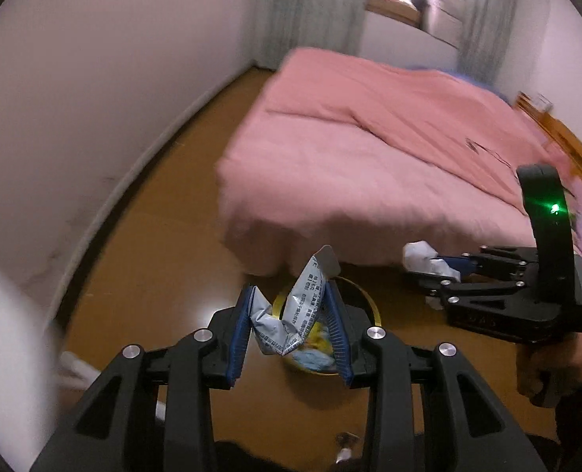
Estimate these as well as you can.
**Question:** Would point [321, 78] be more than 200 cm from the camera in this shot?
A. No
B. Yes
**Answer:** A

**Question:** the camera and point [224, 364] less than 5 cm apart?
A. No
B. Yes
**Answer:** A

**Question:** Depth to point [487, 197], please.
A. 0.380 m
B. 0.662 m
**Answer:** B

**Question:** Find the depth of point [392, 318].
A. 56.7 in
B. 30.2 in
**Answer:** B

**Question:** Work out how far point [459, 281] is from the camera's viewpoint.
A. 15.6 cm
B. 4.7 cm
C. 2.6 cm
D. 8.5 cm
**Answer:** A

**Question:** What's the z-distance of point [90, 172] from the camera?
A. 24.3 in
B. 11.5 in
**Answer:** A

